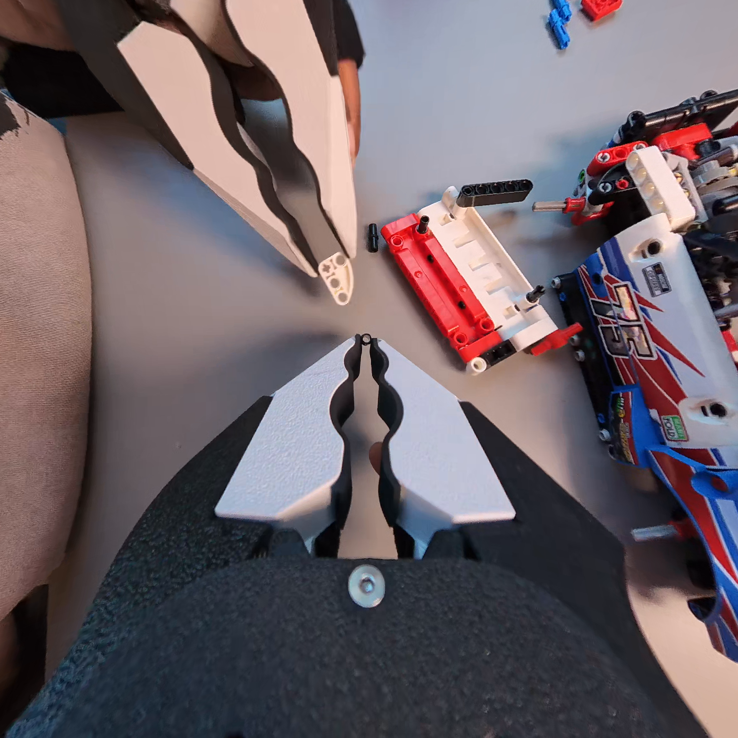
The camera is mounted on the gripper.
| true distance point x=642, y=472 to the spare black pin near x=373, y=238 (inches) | 7.2 |
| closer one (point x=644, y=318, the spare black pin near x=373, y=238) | point x=644, y=318 |
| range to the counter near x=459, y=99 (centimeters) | 19.3 |
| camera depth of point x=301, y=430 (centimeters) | 8.4 |
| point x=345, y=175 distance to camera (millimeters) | 130 |
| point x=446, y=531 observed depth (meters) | 0.060 |
